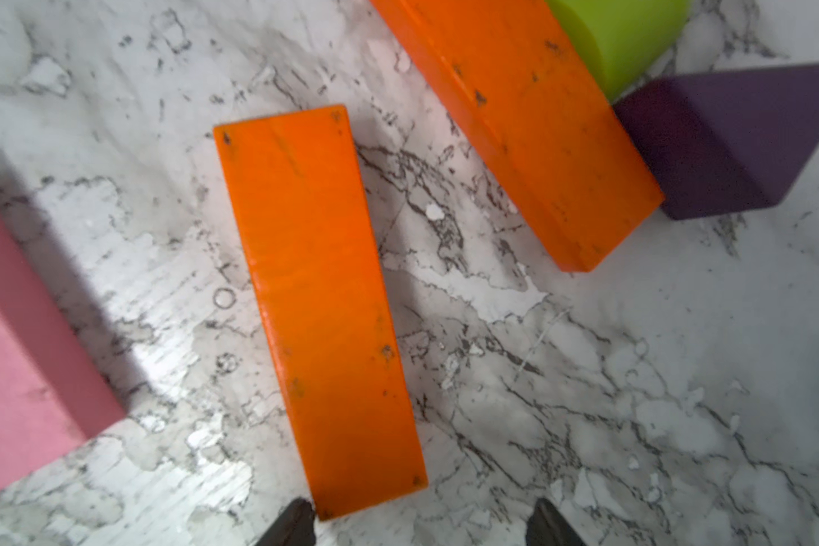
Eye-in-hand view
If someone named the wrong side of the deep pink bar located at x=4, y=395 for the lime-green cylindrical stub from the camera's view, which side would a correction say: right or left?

right

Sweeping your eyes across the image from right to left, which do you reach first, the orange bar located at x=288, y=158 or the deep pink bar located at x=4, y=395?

the orange bar

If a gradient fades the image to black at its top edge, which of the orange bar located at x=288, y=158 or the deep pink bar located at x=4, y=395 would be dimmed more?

the orange bar

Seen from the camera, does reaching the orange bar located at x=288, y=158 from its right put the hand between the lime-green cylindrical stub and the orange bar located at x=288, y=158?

yes

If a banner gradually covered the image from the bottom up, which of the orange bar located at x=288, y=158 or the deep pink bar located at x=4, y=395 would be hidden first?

the deep pink bar

